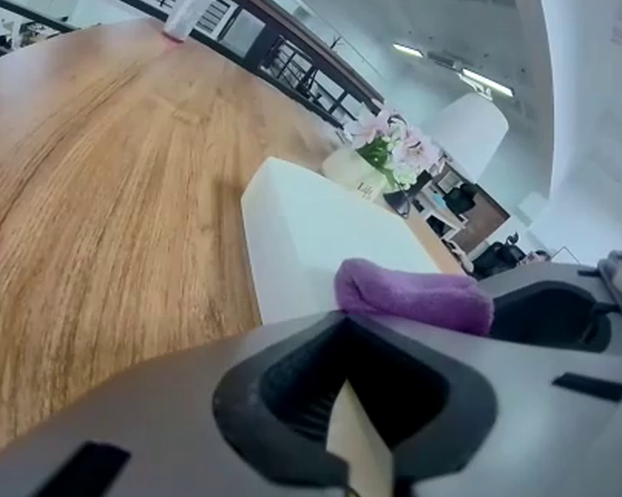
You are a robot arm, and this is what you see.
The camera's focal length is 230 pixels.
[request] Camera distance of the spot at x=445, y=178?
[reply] around 362.1 centimeters
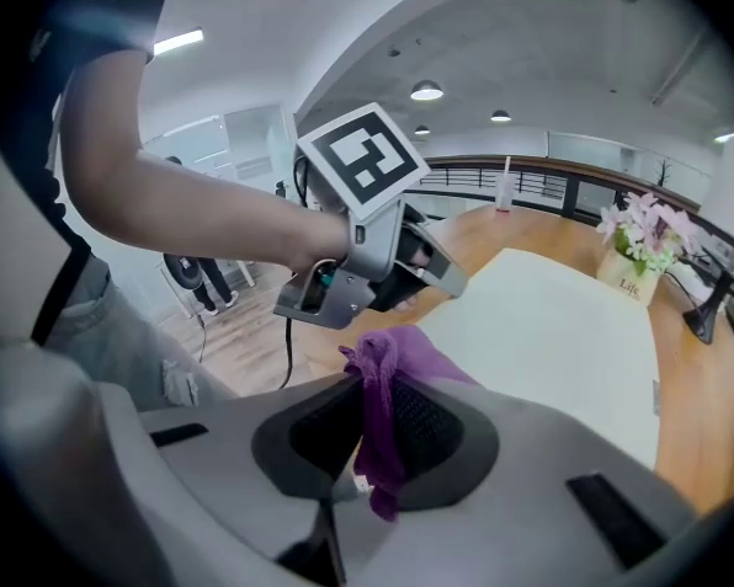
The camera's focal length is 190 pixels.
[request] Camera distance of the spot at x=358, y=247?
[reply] around 11.3 centimeters
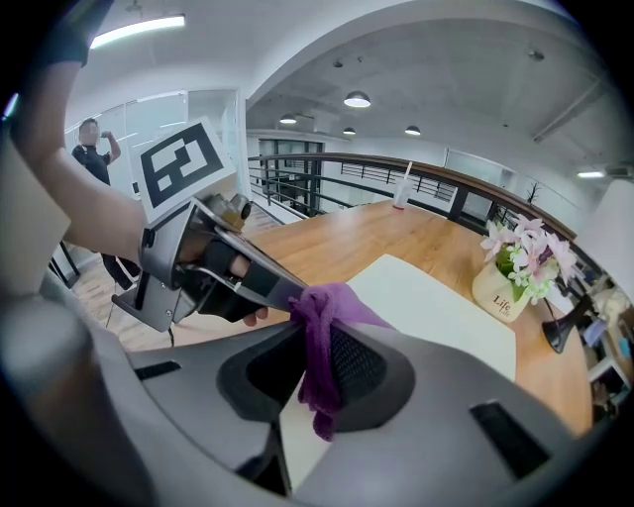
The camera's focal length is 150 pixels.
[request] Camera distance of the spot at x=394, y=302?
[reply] around 15.7 centimeters
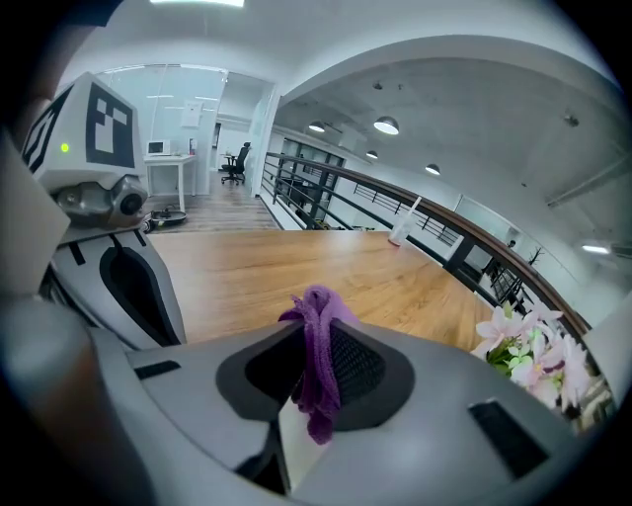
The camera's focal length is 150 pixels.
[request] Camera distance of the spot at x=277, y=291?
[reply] around 24.7 centimeters
